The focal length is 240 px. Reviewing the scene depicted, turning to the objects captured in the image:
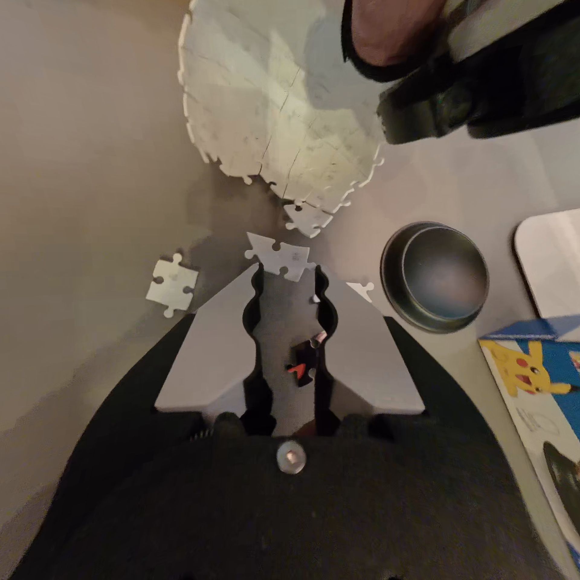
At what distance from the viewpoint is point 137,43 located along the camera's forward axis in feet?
0.63

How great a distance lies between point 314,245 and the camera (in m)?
0.18

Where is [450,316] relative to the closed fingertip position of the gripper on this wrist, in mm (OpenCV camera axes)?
(116, 34, 24)

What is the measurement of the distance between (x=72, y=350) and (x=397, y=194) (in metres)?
0.26

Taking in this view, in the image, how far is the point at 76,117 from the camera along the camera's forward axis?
17.3 cm

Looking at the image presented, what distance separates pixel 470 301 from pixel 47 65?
0.35 m

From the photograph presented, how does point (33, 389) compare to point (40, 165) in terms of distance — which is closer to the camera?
point (33, 389)

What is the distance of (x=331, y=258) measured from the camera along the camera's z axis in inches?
7.29

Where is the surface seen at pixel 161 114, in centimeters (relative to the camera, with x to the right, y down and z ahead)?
(-9.7, -13.3, 18.4)

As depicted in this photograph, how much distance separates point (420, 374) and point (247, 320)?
0.06m

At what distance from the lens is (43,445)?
0.449ft

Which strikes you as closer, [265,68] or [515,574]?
[515,574]

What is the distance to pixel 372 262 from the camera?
189mm

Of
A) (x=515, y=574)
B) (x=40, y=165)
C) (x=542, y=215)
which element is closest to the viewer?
(x=515, y=574)

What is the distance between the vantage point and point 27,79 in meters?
0.17

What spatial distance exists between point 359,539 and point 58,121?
27.0 centimetres

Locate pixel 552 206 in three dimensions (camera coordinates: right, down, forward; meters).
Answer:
(0.245, -0.078, 0.227)

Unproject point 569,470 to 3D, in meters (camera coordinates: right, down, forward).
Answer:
(0.177, 0.114, 0.154)

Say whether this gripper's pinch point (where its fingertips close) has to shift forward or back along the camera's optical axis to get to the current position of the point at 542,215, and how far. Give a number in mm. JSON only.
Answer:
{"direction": "forward", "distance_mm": 66}

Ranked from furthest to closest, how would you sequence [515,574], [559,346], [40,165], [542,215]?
1. [542,215]
2. [40,165]
3. [559,346]
4. [515,574]

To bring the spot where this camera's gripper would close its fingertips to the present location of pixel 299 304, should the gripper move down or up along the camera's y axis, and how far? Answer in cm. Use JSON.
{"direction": "down", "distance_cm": 2.5}

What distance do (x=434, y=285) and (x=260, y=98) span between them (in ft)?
0.58

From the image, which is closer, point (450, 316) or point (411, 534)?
point (411, 534)

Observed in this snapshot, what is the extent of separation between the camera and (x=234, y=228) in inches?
6.98

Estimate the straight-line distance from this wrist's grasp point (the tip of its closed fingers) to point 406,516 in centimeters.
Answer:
12.4

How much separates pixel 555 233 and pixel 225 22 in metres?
0.30

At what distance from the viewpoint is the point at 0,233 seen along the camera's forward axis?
153 mm
